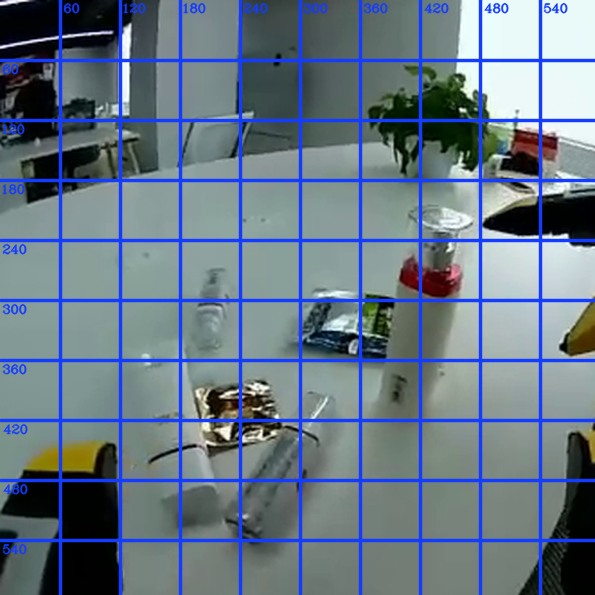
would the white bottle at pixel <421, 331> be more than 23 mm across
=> Yep.
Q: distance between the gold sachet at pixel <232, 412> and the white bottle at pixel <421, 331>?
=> The distance is about 161 mm.
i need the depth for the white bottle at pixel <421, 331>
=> The depth is 254 mm.
